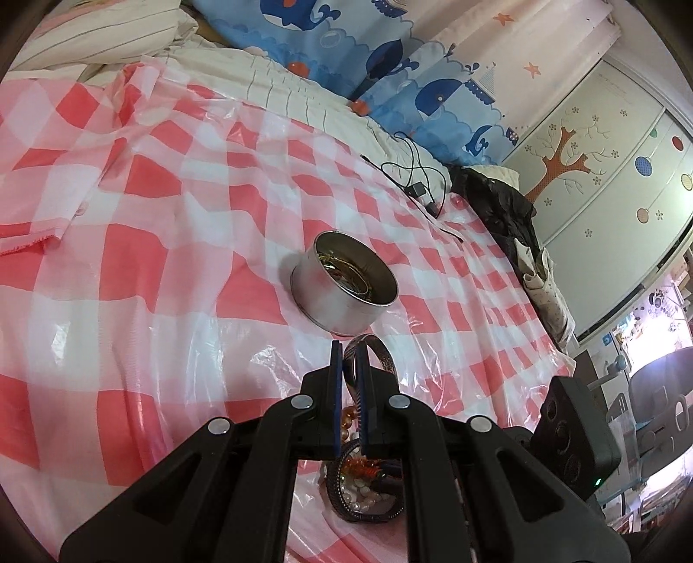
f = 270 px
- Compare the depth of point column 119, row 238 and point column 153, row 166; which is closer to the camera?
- Point column 119, row 238.
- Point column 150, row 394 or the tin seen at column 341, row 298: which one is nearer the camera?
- Point column 150, row 394.
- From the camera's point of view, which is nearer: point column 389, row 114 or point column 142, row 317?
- Point column 142, row 317.
